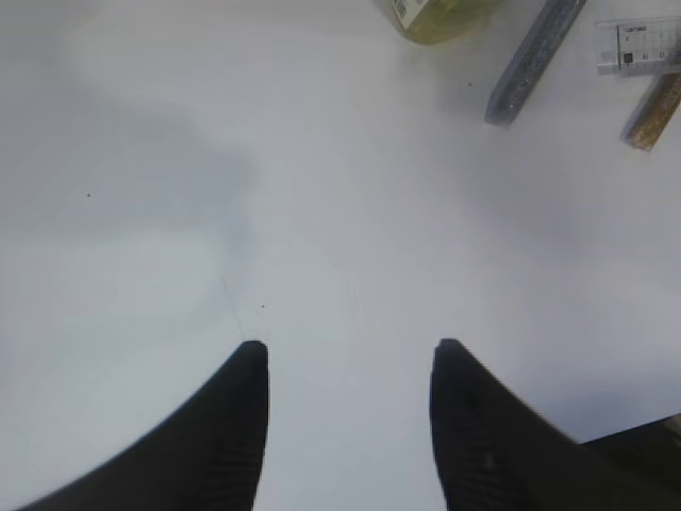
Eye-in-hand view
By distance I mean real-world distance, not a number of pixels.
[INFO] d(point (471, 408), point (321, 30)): 254 mm.
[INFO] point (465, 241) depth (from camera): 310 mm.
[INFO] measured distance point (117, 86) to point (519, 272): 252 mm.
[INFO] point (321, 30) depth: 295 mm.
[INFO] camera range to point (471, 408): 89 mm.
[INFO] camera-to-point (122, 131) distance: 289 mm.
